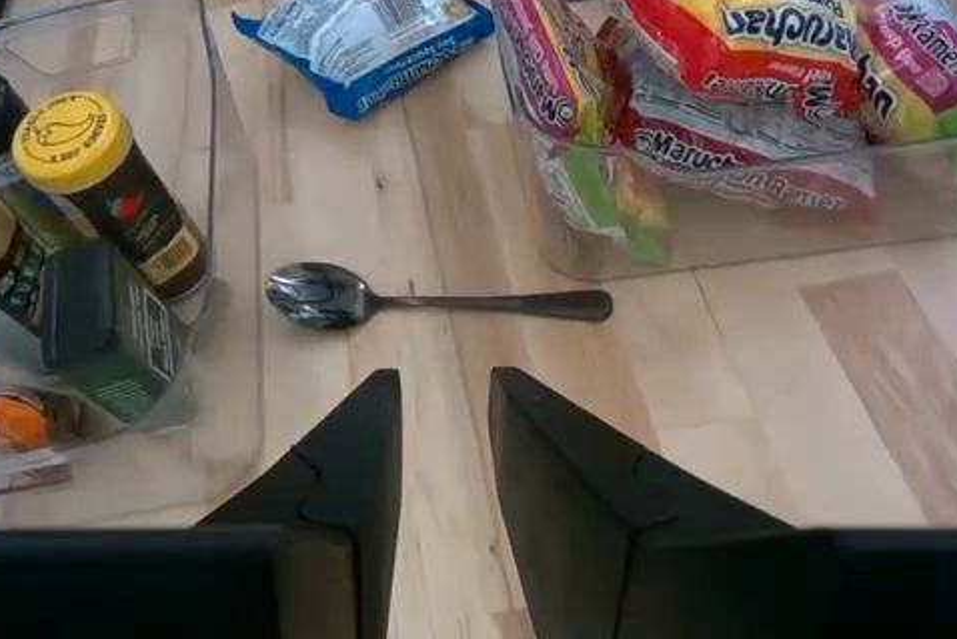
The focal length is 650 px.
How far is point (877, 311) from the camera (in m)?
0.30
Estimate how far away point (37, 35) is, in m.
0.36
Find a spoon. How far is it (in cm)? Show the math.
Pixel: (323, 295)
Opposite edges: (267, 297), (611, 297)
Apparent size = 611 − 267 = 344 px
Physical size ≈ 17.1 cm
Distance from the camera = focal length × physical size / apparent size = 650 × 17.1 / 344 = 32.3 cm
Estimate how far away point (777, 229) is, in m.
0.31
